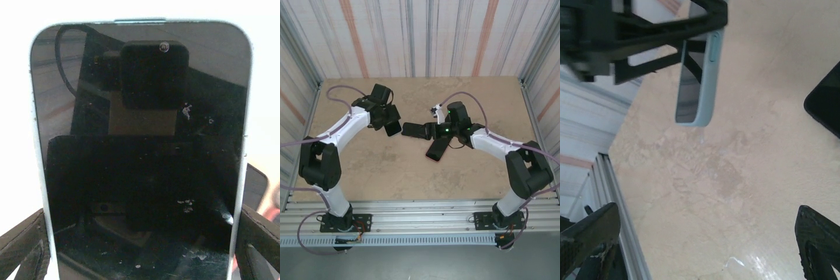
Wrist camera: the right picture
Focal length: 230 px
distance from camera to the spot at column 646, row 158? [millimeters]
Approximately 465 mm.

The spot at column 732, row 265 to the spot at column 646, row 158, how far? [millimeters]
Approximately 277 mm.

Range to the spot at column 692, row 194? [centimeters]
Approximately 33.0 cm.

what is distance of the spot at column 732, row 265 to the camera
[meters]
Approximately 0.249 m.

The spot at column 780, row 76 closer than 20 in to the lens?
Yep.

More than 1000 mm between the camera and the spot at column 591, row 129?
Nope.

